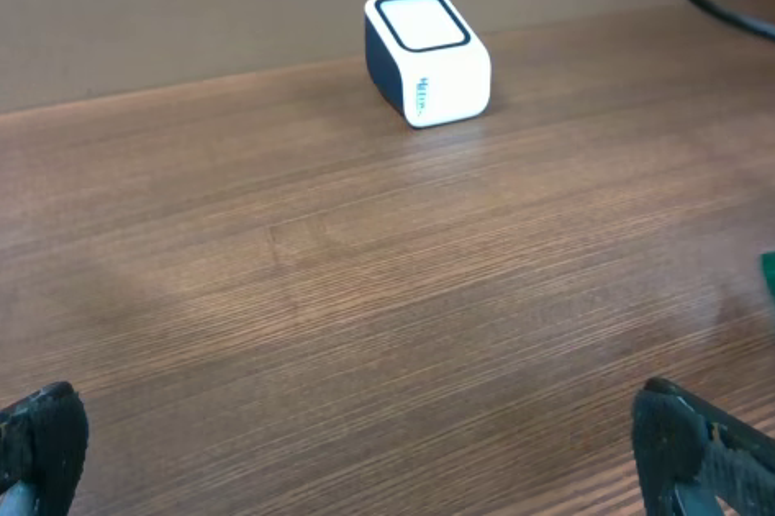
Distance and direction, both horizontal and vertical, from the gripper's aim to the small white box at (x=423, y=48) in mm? 53 right, 4 up
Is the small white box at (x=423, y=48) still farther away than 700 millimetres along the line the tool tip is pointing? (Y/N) N
